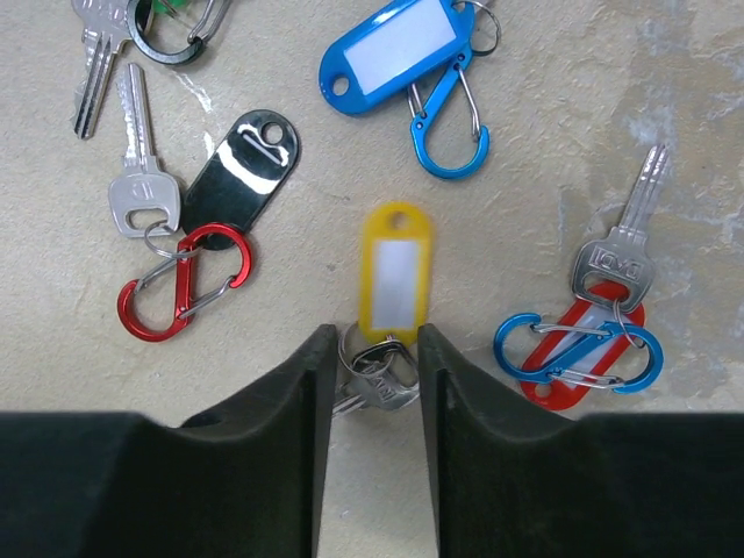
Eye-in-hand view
Looking at the image, how far left or right of the fingertips is the red clip at column 180, row 285?
[A] right: 63 mm
[B] left: 63 mm
Answer: B
Is the black tag at column 242, row 157 leftwards compared to the claw?
[A] Yes
[B] No
Answer: A
right of the claw: the red tag at column 553, row 396?
[A] No
[B] Yes
Answer: B
With a tolerance of 30 mm, is the gripper pointed at the yellow tag at column 393, row 272?
[A] No
[B] Yes
Answer: B
how much left or right till im lined up with the blue tag at column 401, row 44
[millimeters]
Answer: right: 7 mm
